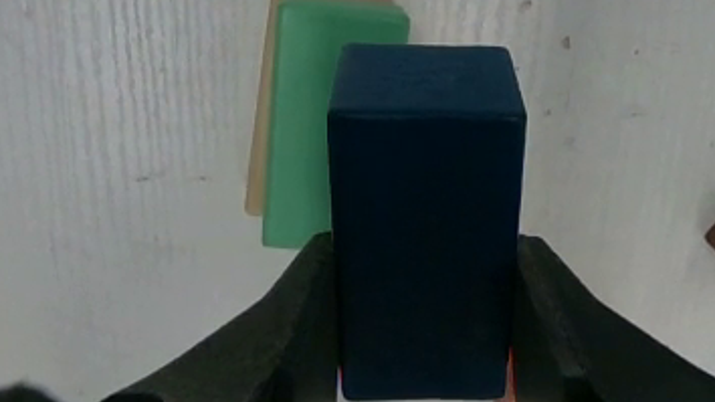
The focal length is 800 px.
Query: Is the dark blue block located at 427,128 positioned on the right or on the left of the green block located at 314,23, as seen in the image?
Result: Right
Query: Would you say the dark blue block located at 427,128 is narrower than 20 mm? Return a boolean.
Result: False
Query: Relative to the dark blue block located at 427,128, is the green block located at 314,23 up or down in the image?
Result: Up
